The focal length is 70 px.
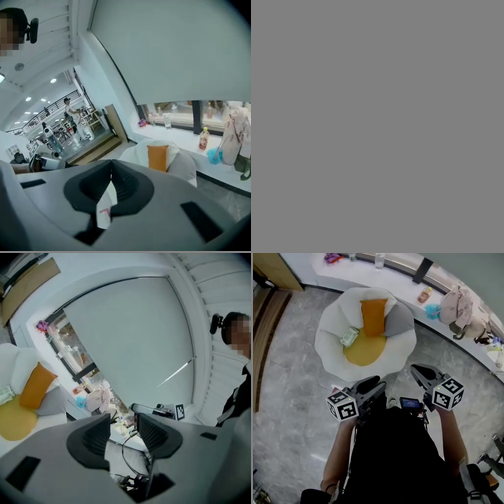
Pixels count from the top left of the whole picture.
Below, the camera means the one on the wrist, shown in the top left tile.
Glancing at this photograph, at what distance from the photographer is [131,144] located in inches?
71.08

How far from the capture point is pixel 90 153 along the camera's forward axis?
6.302 feet

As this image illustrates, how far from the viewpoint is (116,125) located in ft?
6.529

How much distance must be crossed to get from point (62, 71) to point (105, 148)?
2725mm

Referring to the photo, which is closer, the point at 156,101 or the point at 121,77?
the point at 156,101

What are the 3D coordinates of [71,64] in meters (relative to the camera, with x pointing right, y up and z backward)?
(-1.590, 1.943, -1.515)

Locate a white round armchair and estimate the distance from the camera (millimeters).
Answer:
(138, 147), 879 millimeters

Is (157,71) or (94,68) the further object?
(94,68)

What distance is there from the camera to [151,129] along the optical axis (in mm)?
1206

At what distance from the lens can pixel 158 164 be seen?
0.621m

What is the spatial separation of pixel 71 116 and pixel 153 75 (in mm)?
2628

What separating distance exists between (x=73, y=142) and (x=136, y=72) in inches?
142.95

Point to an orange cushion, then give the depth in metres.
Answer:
(157,157), 0.634 metres

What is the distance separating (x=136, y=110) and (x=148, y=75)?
2.235ft

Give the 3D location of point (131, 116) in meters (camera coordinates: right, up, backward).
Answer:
(0.115, 0.158, -1.368)

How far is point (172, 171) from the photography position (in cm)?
57.2

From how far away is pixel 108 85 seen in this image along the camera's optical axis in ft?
3.959

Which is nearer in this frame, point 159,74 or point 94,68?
point 159,74

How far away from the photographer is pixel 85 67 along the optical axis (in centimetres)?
147.4
